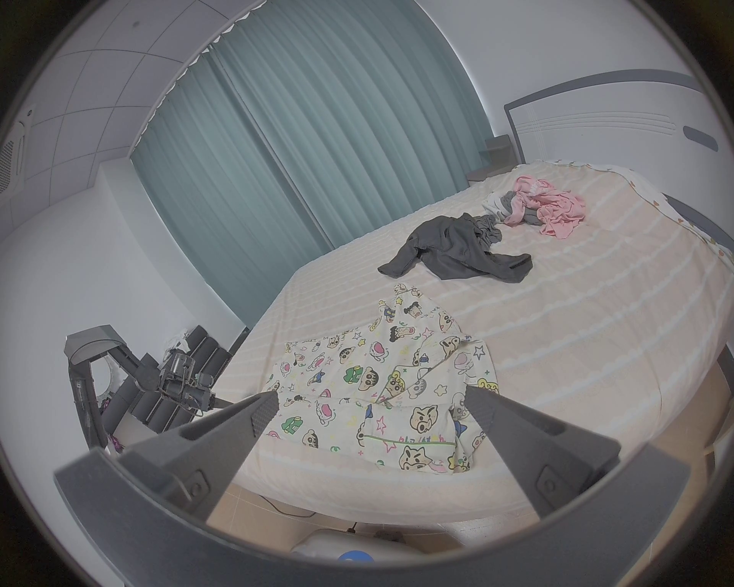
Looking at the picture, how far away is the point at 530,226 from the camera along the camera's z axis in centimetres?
51.1

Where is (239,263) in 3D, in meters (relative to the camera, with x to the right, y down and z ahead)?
(-1.368, -0.329, 1.901)

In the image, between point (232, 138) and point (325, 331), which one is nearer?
point (325, 331)

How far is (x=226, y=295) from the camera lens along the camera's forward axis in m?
2.119

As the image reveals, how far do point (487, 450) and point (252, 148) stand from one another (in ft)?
7.076

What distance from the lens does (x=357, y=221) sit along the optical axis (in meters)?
1.645

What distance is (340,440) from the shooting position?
30.0 centimetres

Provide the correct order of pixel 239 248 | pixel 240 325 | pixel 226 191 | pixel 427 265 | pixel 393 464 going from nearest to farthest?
pixel 393 464 → pixel 427 265 → pixel 226 191 → pixel 239 248 → pixel 240 325

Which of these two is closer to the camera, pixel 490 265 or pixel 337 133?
pixel 490 265

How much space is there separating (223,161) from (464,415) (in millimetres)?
2289

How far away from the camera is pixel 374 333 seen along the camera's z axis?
0.488 m

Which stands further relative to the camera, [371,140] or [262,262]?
[262,262]

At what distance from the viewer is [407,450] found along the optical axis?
8.84 inches

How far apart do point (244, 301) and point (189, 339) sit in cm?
78.3

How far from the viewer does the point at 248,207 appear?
1.585 metres

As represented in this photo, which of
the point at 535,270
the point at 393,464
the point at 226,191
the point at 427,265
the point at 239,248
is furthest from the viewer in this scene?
the point at 239,248

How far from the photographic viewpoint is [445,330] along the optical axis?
15.57 inches

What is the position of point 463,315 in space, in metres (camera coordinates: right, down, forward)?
(0.212, 0.047, 0.408)

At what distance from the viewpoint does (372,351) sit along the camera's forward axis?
0.437 meters

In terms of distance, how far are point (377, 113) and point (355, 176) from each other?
1.728 feet

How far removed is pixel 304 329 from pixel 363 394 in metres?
0.438

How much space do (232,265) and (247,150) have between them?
1182 millimetres

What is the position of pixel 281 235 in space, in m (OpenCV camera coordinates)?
(-0.798, -0.554, 1.738)
